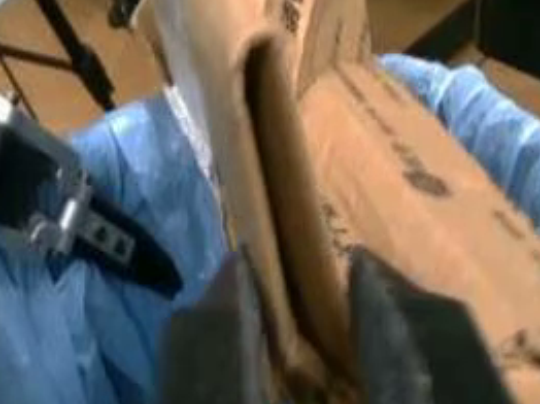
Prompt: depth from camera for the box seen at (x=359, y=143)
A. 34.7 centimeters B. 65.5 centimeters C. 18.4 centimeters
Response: C

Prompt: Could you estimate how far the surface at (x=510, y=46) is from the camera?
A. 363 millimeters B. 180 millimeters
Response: A

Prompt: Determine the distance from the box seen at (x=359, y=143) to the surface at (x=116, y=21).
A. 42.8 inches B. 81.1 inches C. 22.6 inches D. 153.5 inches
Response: B

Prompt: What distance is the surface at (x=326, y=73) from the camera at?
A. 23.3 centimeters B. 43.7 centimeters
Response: A

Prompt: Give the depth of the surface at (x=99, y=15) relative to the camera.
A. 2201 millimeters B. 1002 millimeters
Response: A

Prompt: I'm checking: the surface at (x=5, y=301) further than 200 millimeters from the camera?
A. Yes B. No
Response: A

